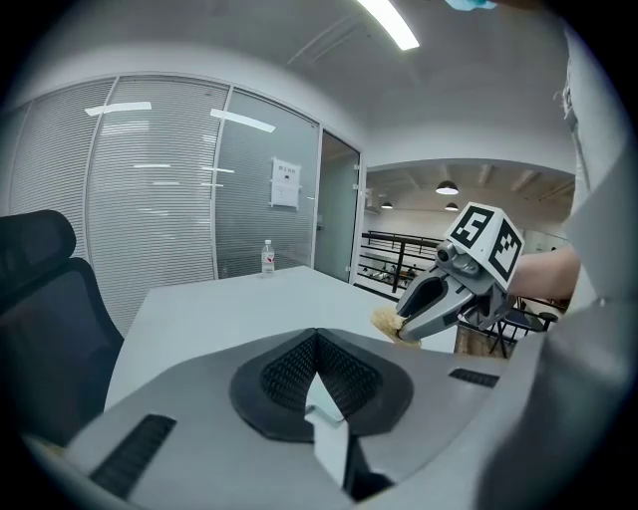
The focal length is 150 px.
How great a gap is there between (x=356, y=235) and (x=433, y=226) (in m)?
1.664

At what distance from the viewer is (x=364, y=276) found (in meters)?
2.526

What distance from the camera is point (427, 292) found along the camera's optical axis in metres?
0.192

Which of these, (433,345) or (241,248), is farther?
(241,248)

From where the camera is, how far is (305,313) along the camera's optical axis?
1.586 ft

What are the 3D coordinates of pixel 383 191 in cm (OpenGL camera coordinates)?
(148.1, 140.5, -297.9)

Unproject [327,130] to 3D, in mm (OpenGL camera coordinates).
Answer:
(142, 1493, -1487)

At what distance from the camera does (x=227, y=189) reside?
1.001 m

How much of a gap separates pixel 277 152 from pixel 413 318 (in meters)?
1.519

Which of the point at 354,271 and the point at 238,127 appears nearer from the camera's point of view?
the point at 238,127

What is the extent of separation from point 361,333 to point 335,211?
197.2 centimetres

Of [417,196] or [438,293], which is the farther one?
[417,196]

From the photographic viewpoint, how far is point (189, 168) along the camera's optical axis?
30.81 inches

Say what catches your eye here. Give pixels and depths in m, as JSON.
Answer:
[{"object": "scrubber", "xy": [389, 322], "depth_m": 0.161}]

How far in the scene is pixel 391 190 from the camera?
9.419ft

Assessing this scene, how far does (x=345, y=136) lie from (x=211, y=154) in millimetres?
1651

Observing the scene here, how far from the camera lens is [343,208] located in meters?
2.140

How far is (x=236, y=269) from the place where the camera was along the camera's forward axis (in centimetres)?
116.6
